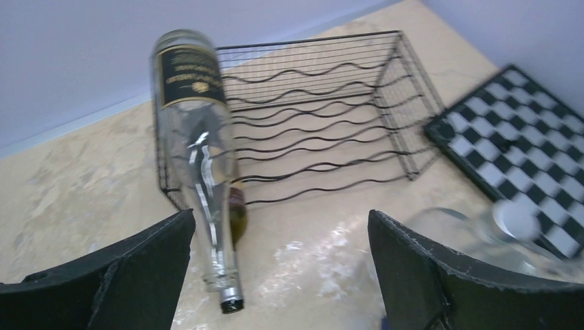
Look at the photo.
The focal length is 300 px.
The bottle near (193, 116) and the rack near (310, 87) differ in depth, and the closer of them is the bottle.
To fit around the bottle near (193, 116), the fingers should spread 70 mm.
